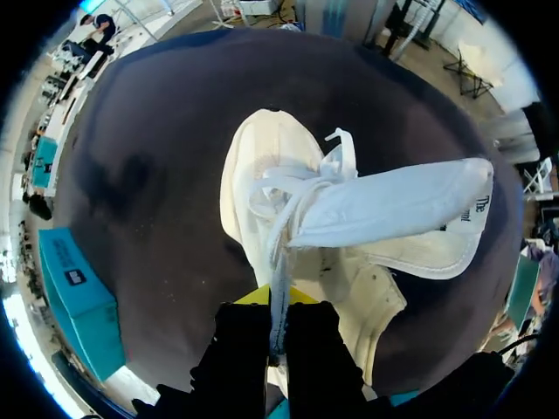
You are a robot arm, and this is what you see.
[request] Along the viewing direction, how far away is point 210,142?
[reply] From the viewpoint of this photo, point 210,142 is 235 millimeters away.
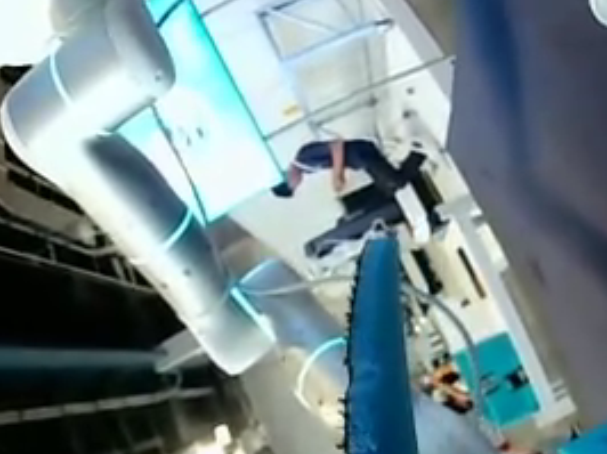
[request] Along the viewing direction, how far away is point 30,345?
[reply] From the viewpoint of this photo, point 30,345 is 4573 millimeters away.
